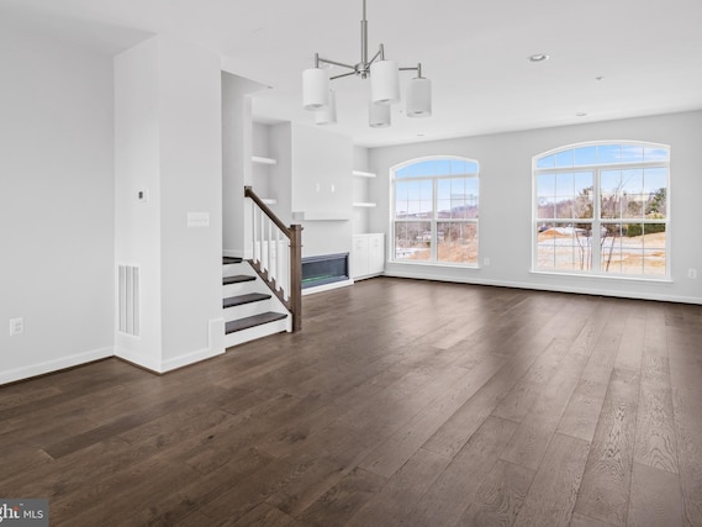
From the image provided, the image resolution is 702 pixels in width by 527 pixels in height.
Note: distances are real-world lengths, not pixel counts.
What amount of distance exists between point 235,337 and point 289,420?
5.79 ft

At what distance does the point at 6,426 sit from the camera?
2.65 m

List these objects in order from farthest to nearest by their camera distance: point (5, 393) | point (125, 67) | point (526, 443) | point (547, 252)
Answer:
point (547, 252) > point (125, 67) > point (5, 393) > point (526, 443)

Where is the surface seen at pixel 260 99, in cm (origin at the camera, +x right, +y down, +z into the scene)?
(-110, -200, 555)

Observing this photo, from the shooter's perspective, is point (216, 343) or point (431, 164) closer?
point (216, 343)

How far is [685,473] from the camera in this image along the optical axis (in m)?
2.07

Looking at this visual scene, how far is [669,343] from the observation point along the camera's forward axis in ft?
13.9

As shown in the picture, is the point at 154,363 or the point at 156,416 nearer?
the point at 156,416

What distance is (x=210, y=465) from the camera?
2.17 meters

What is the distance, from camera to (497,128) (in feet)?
24.0

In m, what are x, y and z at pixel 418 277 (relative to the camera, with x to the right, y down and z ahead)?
(1.31, 0.26, 8.75)

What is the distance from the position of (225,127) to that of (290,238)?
1607mm

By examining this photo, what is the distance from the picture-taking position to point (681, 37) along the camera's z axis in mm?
3641

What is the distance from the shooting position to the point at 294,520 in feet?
5.80

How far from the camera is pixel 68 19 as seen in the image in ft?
10.5

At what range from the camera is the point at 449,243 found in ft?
27.9

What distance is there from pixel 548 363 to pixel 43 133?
433cm

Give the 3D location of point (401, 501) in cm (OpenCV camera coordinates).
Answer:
(21, 99, 188)

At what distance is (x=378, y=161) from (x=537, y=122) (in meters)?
3.24

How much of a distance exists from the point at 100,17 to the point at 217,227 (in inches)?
67.6

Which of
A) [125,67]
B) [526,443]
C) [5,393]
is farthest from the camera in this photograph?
[125,67]

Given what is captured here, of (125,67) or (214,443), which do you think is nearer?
(214,443)

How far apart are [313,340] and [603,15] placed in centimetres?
357
